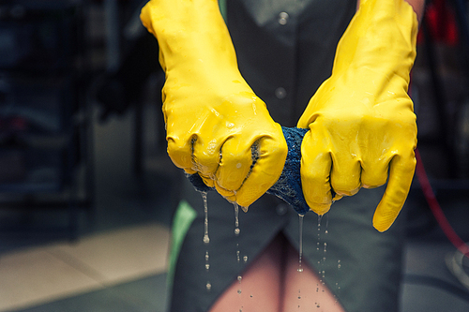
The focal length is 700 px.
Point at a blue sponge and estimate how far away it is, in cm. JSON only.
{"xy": [286, 176], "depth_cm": 59.4}
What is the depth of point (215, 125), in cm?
59.0
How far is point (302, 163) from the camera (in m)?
0.59
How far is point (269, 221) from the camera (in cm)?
77.2
